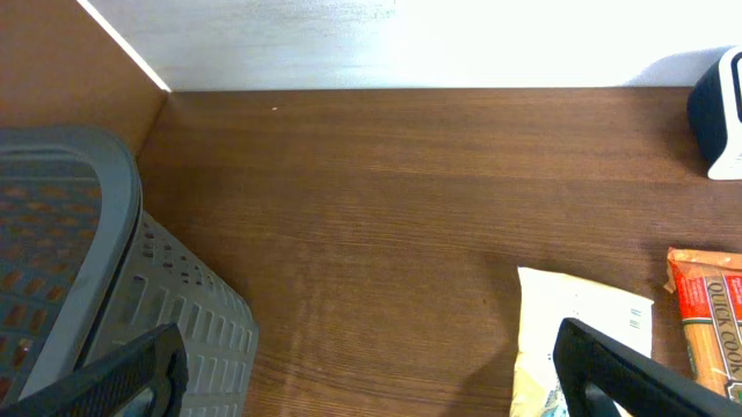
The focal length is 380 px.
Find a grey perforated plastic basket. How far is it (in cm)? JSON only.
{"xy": [104, 278], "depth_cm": 16.7}
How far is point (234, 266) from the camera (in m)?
0.48
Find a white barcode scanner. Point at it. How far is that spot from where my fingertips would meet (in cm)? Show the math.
Where the fingertips would meet: pixel (368, 342), depth ≈ 9.5 cm
White barcode scanner: pixel (714, 100), depth ≈ 40.8 cm
Ahead = object depth - fingertip depth = 40.8 - 9.5 = 31.3 cm
Right of the fingertips ≈ 37.6 cm
Down from the fingertips ≈ -15.3 cm
Total distance = √(ahead² + right² + down²) = √(31.3² + 37.6² + (-15.3)²) = 51.3 cm
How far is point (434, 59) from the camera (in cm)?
51.9
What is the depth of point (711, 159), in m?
0.42
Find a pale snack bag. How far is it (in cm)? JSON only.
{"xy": [562, 295], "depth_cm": 35.4}
